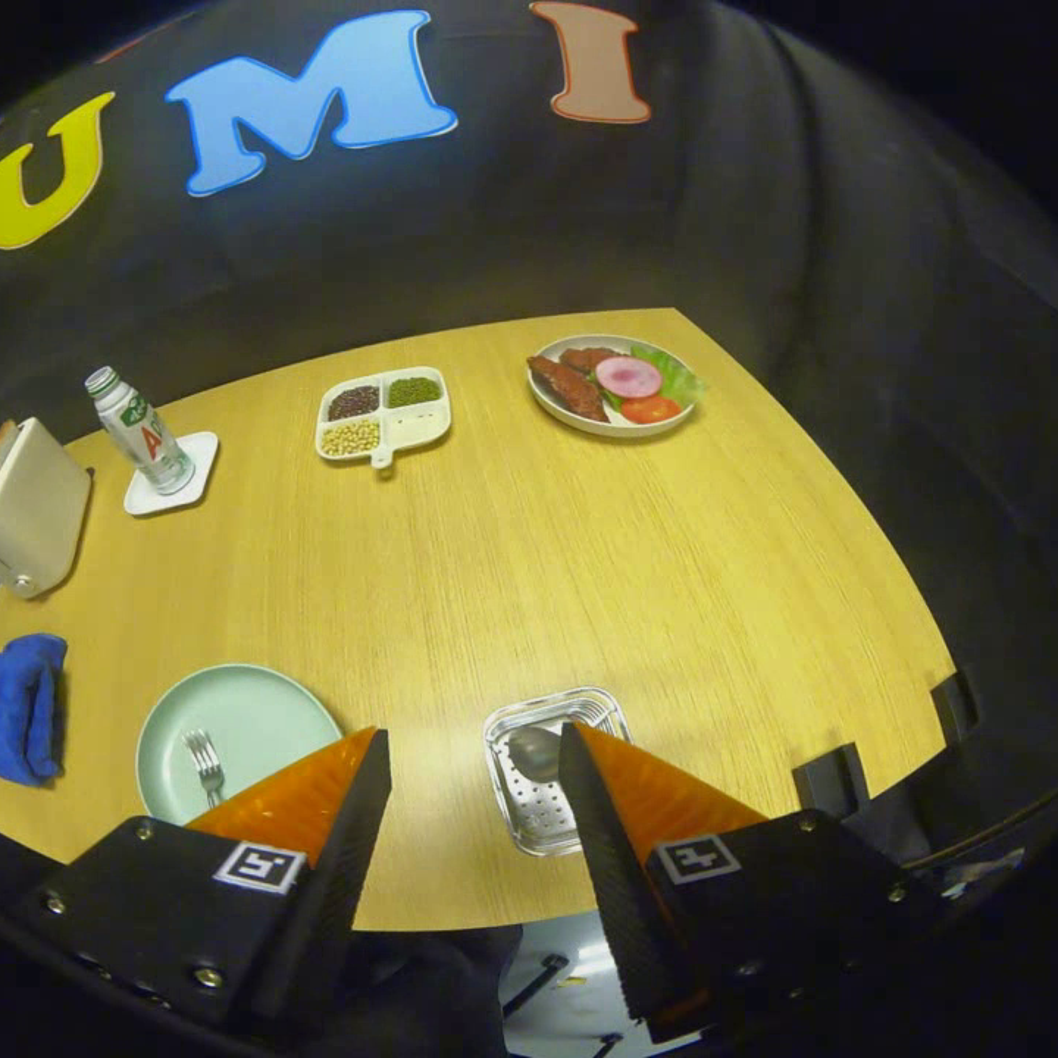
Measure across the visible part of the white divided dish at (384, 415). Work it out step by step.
True size: about 16.9 cm
Edges: (316, 434), (450, 405)
Apparent size = sqrt((450 - 316)^2 + (434 - 405)^2) = 137 px
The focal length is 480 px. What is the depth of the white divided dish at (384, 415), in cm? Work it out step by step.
Distance = focal length * true size / apparent size = 480 * 16.9 / 137 = 59.2 cm
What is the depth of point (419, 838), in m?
0.272
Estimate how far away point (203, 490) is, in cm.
50.9
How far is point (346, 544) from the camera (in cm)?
44.8
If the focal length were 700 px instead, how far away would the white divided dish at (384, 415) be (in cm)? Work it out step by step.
Distance = focal length * true size / apparent size = 700 * 16.9 / 137 = 86.4 cm
